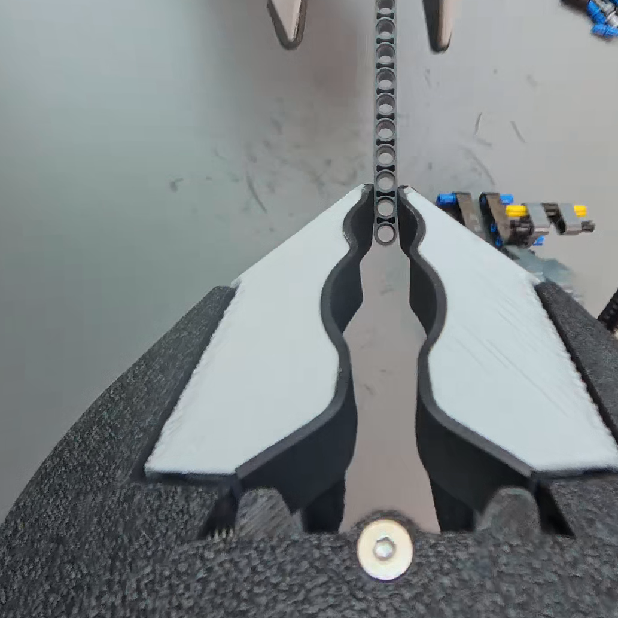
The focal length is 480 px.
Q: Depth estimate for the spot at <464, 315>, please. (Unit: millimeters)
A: 86
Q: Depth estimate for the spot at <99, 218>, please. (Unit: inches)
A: 7.8
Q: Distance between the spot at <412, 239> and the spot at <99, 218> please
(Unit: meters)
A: 0.131
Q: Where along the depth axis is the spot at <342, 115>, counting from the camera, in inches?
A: 8.5
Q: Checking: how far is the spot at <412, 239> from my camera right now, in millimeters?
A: 123
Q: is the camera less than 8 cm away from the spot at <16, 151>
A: no
